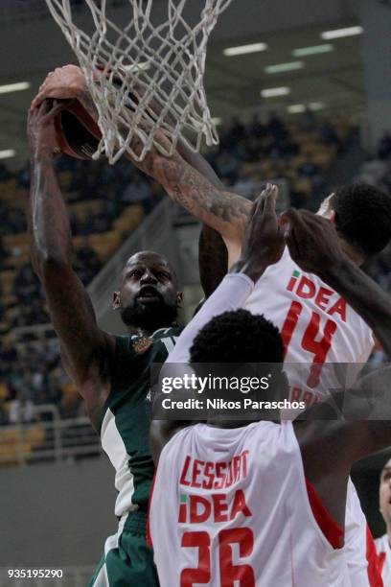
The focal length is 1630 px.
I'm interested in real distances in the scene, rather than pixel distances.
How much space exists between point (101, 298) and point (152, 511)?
14.1 m

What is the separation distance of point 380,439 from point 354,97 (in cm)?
1946

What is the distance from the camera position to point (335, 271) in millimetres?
3105

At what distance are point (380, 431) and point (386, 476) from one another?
3.52 m

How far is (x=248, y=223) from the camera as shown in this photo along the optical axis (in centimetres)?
358

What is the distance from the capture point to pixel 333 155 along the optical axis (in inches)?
783

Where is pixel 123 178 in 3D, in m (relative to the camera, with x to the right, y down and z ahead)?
(-0.90, -1.43, 20.41)

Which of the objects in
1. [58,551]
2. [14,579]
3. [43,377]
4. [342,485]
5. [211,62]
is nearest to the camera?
[342,485]

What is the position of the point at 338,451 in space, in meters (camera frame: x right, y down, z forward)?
(0.27, 0.29, 3.03)

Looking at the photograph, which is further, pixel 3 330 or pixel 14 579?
pixel 3 330

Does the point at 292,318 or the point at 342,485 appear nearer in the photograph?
the point at 342,485

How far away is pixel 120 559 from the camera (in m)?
4.46

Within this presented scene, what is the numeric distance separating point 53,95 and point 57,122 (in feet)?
0.35

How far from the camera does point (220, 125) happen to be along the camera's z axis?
2166 centimetres

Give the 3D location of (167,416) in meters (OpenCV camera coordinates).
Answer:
(-0.06, 0.27, 3.53)

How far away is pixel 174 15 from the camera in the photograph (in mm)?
4545

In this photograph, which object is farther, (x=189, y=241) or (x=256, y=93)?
(x=256, y=93)

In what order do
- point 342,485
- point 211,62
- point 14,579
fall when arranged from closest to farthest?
point 342,485 → point 14,579 → point 211,62

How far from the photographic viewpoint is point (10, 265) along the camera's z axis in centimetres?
1996

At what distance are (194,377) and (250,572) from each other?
0.61 meters

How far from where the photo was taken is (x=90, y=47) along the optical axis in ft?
14.1

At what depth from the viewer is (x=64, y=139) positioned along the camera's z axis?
4.50 meters

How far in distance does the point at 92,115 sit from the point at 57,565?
979 centimetres
